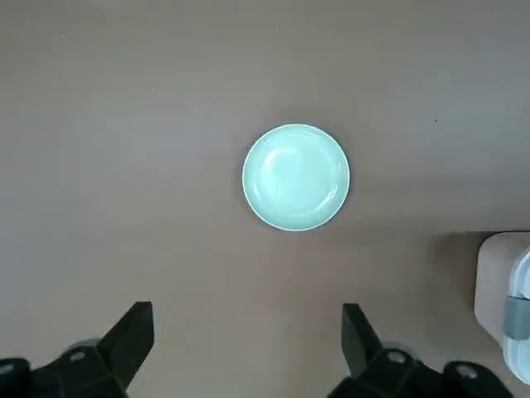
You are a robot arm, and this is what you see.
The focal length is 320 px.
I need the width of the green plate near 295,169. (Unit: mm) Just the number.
199
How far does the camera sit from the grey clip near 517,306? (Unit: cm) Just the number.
47.3
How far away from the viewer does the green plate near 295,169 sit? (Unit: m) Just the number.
0.610
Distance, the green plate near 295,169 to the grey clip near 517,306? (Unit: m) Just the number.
0.409
